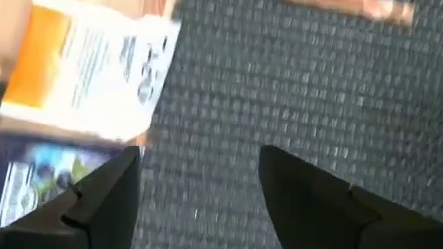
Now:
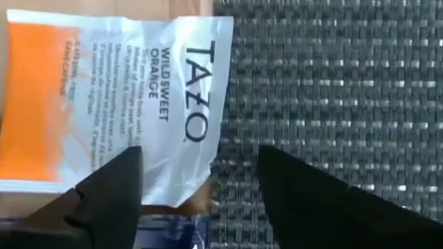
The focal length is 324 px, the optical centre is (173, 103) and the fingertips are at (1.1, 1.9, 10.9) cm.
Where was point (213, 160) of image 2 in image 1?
[152, 115]
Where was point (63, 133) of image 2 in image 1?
[55, 81]
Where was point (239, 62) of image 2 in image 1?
[182, 56]
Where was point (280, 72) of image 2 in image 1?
[207, 67]
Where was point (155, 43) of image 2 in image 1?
[128, 32]
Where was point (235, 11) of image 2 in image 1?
[185, 22]
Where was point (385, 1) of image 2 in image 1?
[283, 33]
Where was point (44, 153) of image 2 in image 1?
[39, 91]
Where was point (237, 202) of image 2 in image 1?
[165, 147]
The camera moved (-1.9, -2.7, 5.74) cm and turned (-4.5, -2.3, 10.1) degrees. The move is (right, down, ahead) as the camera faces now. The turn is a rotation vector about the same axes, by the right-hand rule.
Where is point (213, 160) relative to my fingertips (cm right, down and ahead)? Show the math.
Same point in image 1: (152, 115)
Lens distortion: small
Without the rotation = (152, 115) rotated by (4.5, 2.3, -10.1) degrees = (165, 92)
Parallax in y = 92 - 160 = -68 px
Pixels from centre = 92 - 103 = -11 px
Depth = (focal length * move down - pixels from centre * move ahead) / parallax = (324 * (-2.7) - (-11) * 5.74) / (-68) = (-874.8 - (-63.14)) / (-68) = -811.66 / (-68) = 11.9 cm
Right of the camera = (x - centre x) * depth / focal length = (213 - 173) * 11.9 / 324 = 1.5 cm
Down from the camera = (y - centre y) * depth / focal length = (160 - 103) * 11.9 / 324 = 2.1 cm
Offset = (right, down, depth) - fingertips = (1.5, 2.1, 11.9) - (1.1, 1.9, 10.9) = (0.4, 0.2, 1.0) cm
Would closing now pinch that exact spot? maybe
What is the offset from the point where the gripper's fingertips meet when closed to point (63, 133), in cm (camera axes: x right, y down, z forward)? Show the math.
Same point in image 1: (55, 81)
Lens distortion: small
Without the rotation = (55, 81) rotated by (4.5, 2.3, -10.1) degrees = (65, 76)
Parallax in y = 76 - 133 = -57 px
Pixels from centre = 76 - 103 = -27 px
Depth = (focal length * move down - pixels from centre * move ahead) / parallax = (324 * (-2.7) - (-27) * 5.74) / (-57) = (-874.8 - (-154.98)) / (-57) = -719.82 / (-57) = 12.6 cm
Right of the camera = (x - centre x) * depth / focal length = (63 - 173) * 12.6 / 324 = -4.3 cm
Down from the camera = (y - centre y) * depth / focal length = (133 - 103) * 12.6 / 324 = 1.2 cm
Offset = (right, down, depth) - fingertips = (-4.3, 1.2, 12.6) - (1.1, 1.9, 10.9) = (-5.4, -0.7, 1.7) cm
Would closing now pinch that exact spot? no
